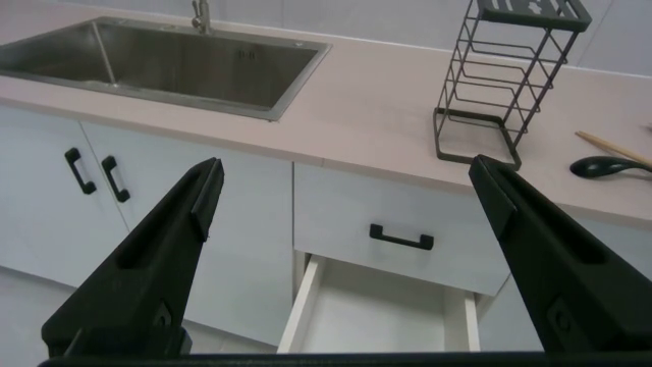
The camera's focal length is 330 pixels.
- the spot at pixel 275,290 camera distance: 73.3 centimeters
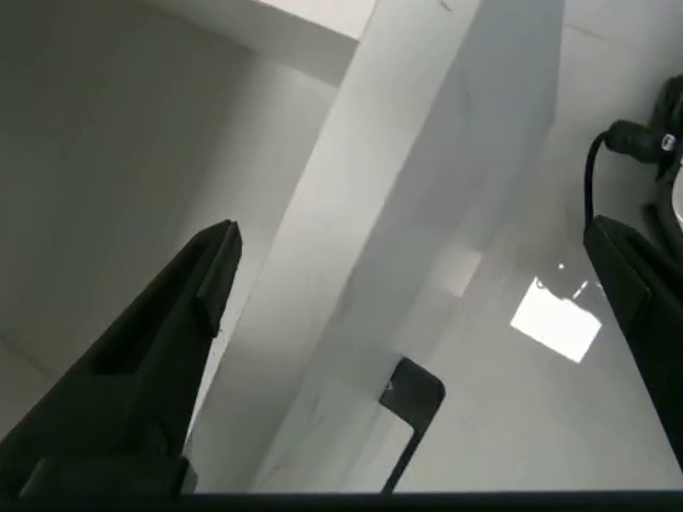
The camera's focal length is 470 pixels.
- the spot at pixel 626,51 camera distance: 50.1 centimeters
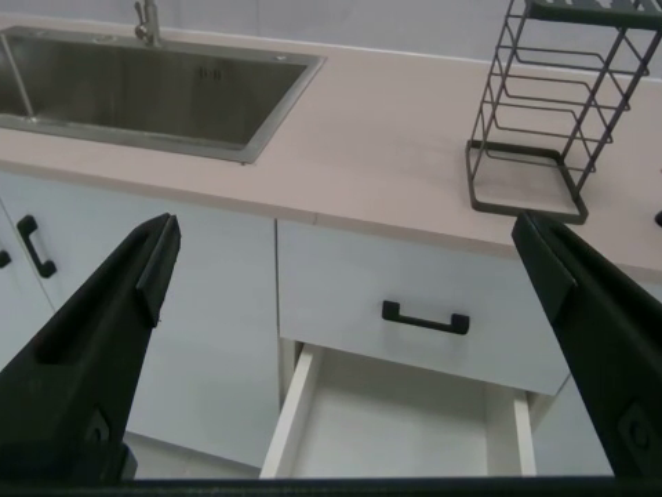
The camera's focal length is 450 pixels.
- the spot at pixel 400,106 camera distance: 69.8 centimeters
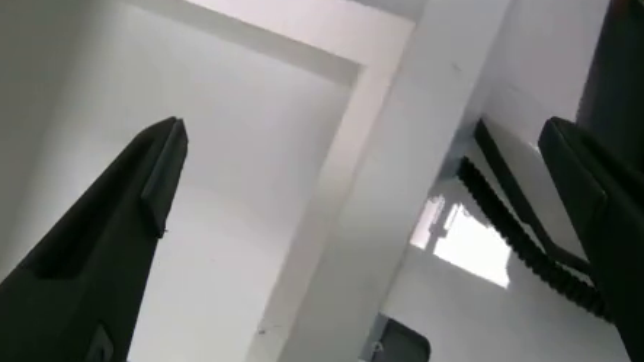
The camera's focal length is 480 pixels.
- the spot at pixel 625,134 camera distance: 36.6 centimeters
